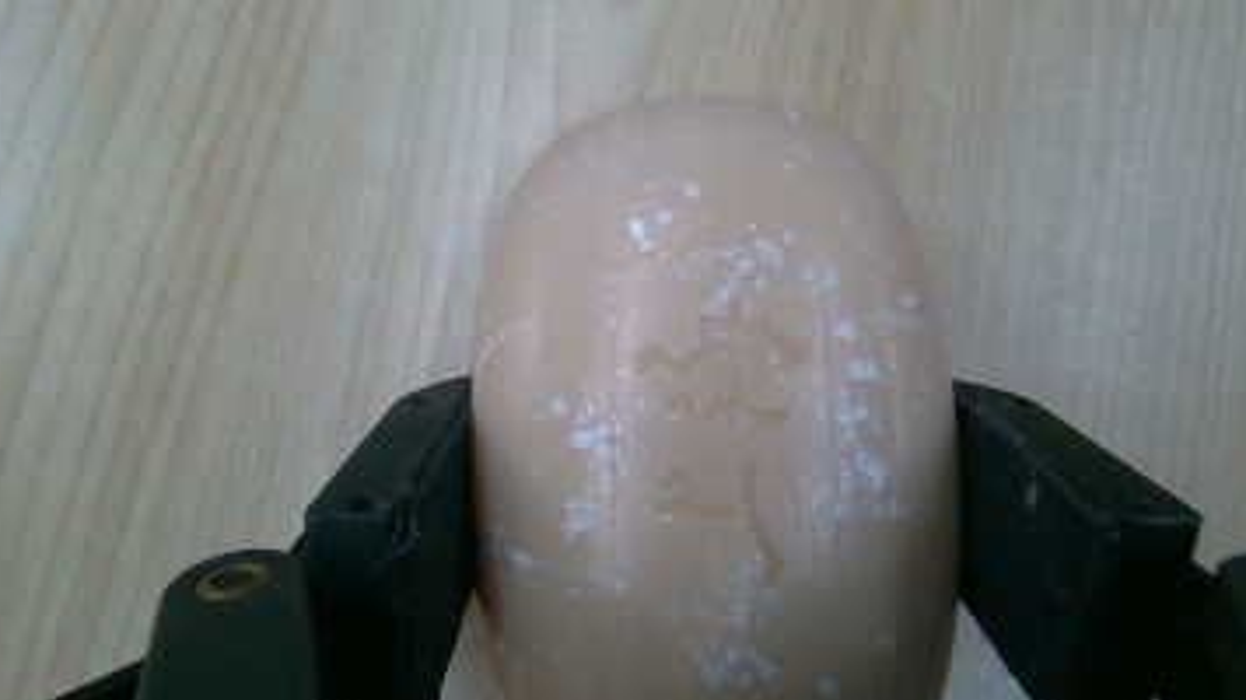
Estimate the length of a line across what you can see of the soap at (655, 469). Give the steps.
Real span ≈ 4.8 cm
Opposite edges: (474, 469), (957, 469)
Span in pixels = 957 - 474 = 483 px
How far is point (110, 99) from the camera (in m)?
0.118
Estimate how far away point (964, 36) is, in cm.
11.6
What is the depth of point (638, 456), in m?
0.069
